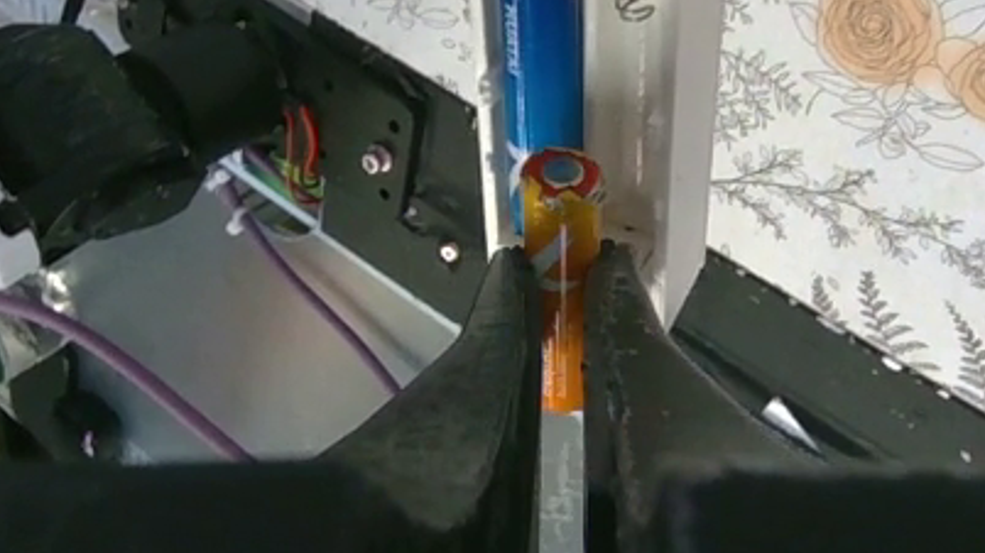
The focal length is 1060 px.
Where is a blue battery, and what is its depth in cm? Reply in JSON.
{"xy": [537, 11], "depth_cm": 13.2}
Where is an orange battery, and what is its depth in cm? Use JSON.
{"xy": [559, 174], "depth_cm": 13.7}
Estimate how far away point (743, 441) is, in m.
0.080
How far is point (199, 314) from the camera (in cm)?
66.1
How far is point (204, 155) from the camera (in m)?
0.468
